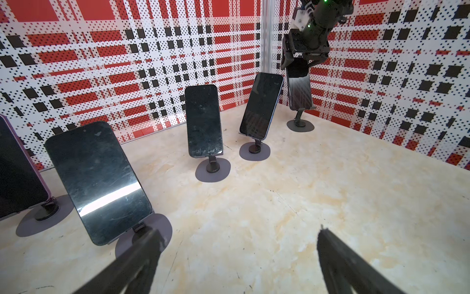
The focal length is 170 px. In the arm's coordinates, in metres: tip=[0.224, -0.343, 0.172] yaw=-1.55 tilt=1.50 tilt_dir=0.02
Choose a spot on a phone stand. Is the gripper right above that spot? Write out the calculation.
Phone stand: at (48, 214)
Where the gripper would land: below the picture
Offset right in the picture ≈ -0.363 m
Offset up in the picture ≈ 0.156 m
Picture right, in the arm's axes = (cos(yaw), sin(yaw)) = (cos(-1.55), sin(-1.55)) = (0.021, -1.000)
Picture up, in the arm's axes = (-sin(yaw), cos(yaw)) = (1.000, 0.021)
Move = offset right × picture right + offset up × picture up = -0.363 × (0.021, -1.000) + 0.156 × (1.000, 0.021) = (0.148, 0.366) m
New position = tip + move = (0.224, -0.343) + (0.148, 0.366) = (0.372, 0.023) m
Length of the move = √(0.148² + 0.366²) = 0.395 m
Lined up (within 0.02 m)? 0.395 ≥ 0.02, so no
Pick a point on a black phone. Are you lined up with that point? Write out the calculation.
Black phone: at (203, 111)
Where the gripper would land: below the picture
Offset right in the picture ≈ -0.071 m
Offset up in the picture ≈ 0.284 m
Picture right, in the arm's axes = (cos(yaw), sin(yaw)) = (cos(-1.55), sin(-1.55)) = (0.021, -1.000)
Picture up, in the arm's axes = (-sin(yaw), cos(yaw)) = (1.000, 0.021)
Move = offset right × picture right + offset up × picture up = -0.071 × (0.021, -1.000) + 0.284 × (1.000, 0.021) = (0.283, 0.077) m
New position = tip + move = (0.224, -0.343) + (0.283, 0.077) = (0.507, -0.266) m
Length of the move = √(0.283² + 0.077²) = 0.293 m
Lined up (within 0.02 m)? 0.293 ≥ 0.02, so no
